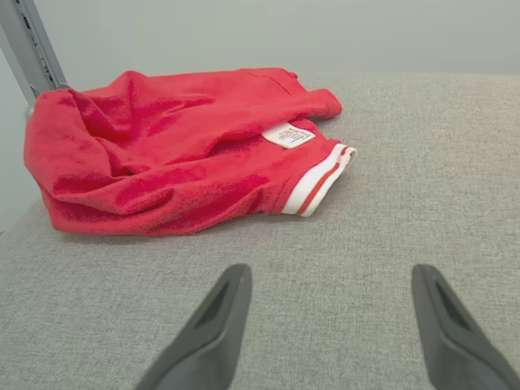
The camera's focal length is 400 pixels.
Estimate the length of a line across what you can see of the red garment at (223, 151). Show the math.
Physical size ≈ 19.6 cm
Endpoints: (25, 156), (352, 149)
Size in pixels = √((352 − 25)² + (156 − 149)²) = 327 px
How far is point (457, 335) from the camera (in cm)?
8.2
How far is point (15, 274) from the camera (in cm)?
23.6
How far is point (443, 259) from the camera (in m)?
0.217
